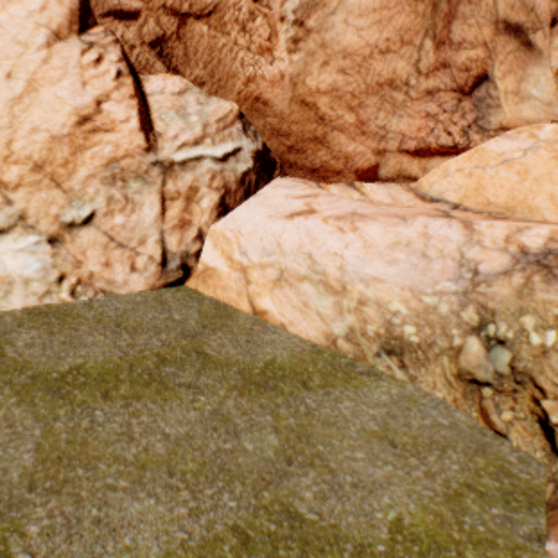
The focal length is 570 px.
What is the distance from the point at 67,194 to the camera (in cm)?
989

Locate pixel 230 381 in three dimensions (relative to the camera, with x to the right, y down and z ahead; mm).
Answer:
(-763, 1404, 8780)

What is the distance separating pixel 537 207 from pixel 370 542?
25.3ft

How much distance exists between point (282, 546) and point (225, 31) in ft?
30.4

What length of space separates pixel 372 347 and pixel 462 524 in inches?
125

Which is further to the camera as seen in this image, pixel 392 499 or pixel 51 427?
pixel 392 499

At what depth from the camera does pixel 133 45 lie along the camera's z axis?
11.6 m

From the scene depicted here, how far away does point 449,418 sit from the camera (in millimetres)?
9162

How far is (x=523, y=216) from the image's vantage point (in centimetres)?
1203

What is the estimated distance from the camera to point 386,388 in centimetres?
956

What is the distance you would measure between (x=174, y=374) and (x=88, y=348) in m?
1.30

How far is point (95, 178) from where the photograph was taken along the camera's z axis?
33.0 feet

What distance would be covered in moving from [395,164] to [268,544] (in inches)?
367

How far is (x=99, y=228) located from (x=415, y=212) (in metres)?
6.11

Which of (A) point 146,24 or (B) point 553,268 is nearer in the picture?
(B) point 553,268

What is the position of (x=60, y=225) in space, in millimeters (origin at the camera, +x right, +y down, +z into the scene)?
(-3929, -960, 9848)

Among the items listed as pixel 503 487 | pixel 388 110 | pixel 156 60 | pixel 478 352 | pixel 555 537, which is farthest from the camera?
pixel 388 110

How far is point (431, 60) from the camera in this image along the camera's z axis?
1221 centimetres

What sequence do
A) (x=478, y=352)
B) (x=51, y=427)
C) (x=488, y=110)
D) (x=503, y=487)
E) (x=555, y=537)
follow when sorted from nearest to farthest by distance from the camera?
1. (x=51, y=427)
2. (x=555, y=537)
3. (x=503, y=487)
4. (x=478, y=352)
5. (x=488, y=110)

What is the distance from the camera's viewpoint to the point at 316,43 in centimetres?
1160

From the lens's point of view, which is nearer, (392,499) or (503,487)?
(392,499)

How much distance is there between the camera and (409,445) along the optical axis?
835 centimetres

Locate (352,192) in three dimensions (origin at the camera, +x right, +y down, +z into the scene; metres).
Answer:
(1.64, -2.07, 13.56)
